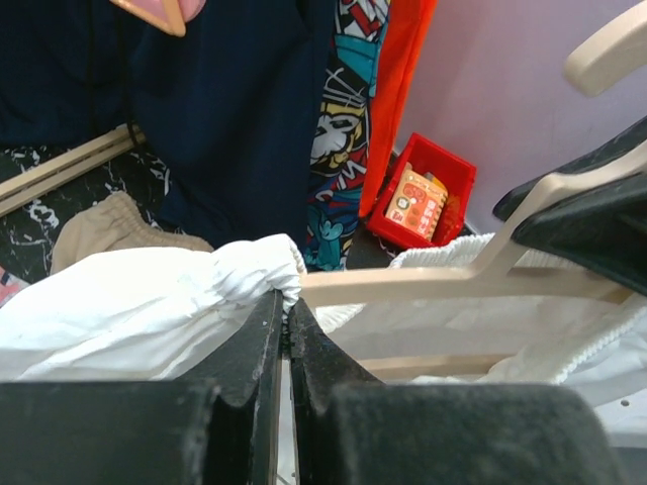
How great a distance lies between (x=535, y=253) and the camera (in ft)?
0.618

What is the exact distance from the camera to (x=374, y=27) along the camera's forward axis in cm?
37.8

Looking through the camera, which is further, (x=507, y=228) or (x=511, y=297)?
(x=511, y=297)

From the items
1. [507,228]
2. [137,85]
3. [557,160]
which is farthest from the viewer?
[557,160]

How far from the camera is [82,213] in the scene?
504 mm

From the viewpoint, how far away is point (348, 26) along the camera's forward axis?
373 millimetres

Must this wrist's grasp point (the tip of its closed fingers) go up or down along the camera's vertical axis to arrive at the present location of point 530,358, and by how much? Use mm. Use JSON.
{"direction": "down", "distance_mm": 38}

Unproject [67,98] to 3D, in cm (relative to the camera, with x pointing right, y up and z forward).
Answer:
(-33.8, 19.0, 55.0)

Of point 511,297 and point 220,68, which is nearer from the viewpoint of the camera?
point 511,297

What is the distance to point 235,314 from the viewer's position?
0.466 ft

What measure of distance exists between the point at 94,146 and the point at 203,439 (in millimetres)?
621

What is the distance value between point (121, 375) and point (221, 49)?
12.69 inches

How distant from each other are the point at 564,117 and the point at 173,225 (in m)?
0.558

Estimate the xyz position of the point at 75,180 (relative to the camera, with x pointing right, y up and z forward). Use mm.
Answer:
(-338, 85, 569)

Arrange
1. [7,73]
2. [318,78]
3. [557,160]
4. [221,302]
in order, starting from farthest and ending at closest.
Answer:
[557,160]
[7,73]
[318,78]
[221,302]

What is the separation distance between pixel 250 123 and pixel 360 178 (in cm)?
14.9

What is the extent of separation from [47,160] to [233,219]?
0.885 ft

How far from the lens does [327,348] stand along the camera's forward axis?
9.3 cm

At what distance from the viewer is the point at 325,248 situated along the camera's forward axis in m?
0.601

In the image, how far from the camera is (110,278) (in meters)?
0.147

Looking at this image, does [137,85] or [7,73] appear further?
[7,73]

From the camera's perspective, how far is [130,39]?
0.433 metres

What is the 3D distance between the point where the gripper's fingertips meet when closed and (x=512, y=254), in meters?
0.094

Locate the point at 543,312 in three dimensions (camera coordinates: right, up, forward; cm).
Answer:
(10.7, -3.4, 22.1)

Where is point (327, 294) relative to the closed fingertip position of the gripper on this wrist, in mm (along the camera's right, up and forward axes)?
(15, -1, 22)

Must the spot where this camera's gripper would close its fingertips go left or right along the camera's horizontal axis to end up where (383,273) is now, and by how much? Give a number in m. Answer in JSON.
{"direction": "right", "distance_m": 0.037}

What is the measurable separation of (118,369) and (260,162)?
36.1 cm
